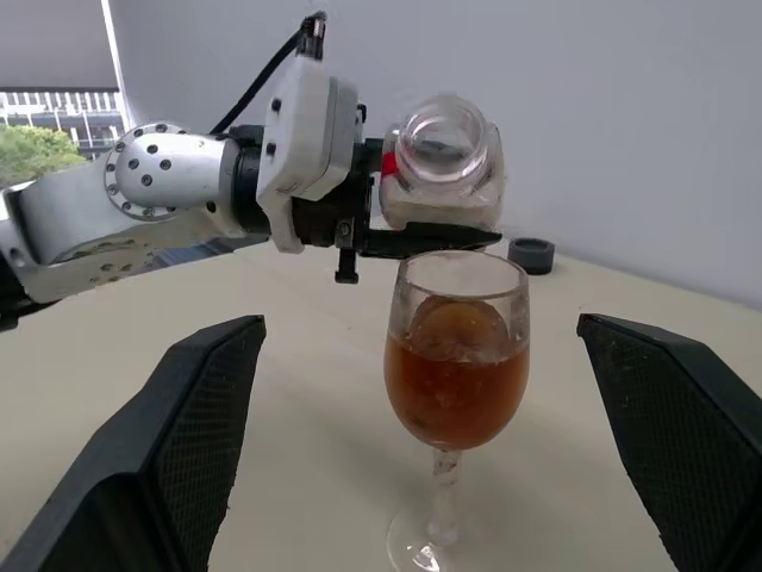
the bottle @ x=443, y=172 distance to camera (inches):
8.0
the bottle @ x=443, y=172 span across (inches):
2.1
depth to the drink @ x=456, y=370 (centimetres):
19.8
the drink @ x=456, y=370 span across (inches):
2.6
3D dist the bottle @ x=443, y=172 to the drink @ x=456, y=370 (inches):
3.3
